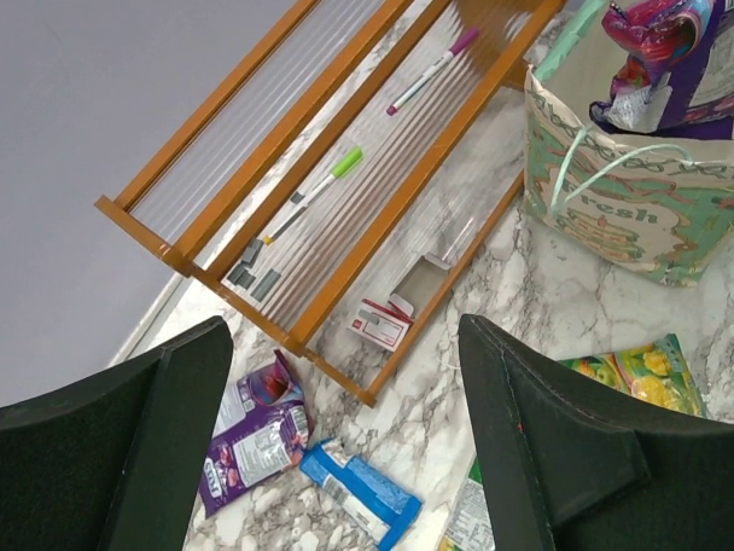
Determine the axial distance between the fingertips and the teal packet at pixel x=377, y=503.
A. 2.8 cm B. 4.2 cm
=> B
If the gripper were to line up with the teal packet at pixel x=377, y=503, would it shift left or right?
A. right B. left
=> A
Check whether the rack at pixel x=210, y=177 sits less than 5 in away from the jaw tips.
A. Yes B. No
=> B
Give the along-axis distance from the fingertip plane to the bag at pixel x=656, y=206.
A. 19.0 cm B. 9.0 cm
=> A
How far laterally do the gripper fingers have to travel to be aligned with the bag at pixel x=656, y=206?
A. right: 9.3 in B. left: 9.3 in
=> A
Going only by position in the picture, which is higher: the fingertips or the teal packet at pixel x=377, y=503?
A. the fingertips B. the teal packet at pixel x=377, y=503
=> A
